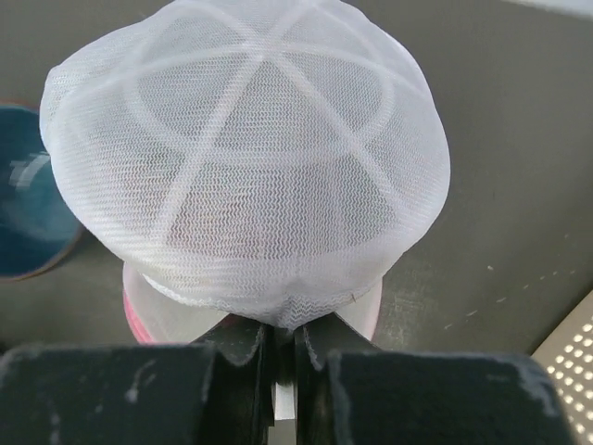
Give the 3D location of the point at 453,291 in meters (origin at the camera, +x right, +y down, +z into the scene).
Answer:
(0.138, 0.058, 0.317)

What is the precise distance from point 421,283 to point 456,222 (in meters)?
0.062

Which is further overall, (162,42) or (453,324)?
(453,324)

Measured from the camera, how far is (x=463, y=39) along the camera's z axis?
319 millimetres

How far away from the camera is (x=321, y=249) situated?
3.38 inches

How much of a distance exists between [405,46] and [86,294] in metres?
0.375

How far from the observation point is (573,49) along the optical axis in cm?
31.1

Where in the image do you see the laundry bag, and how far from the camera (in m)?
(246, 167), 0.087 m

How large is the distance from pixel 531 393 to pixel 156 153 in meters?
0.087

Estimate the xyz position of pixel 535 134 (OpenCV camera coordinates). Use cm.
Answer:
(20.8, -7.9, 31.3)

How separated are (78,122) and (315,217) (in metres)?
0.070

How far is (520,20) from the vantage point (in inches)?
12.41

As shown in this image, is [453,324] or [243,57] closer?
[243,57]

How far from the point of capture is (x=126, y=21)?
344 millimetres

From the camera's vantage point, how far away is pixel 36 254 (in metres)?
0.312

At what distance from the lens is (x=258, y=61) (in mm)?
96

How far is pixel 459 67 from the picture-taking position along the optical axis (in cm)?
31.9

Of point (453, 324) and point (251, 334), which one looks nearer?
point (251, 334)
